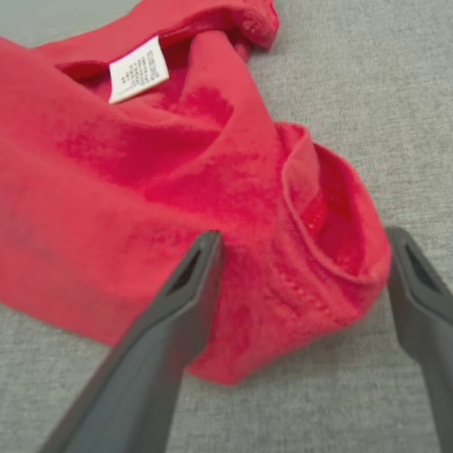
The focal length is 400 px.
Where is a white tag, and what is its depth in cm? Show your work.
Location: (137, 69)
Edges: (111, 83), (163, 57)
Size in the image = √((163 - 111)² + (83 - 57)²) = 58 px
Real size ≈ 2.5 cm
Depth = focal length × real size / size in the image = 400 × 2.5 / 58 = 17.2 cm
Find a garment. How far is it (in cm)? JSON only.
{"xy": [48, 191], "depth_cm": 12.1}
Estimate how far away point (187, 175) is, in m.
0.129
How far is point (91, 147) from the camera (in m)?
0.138
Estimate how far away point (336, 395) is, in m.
0.098
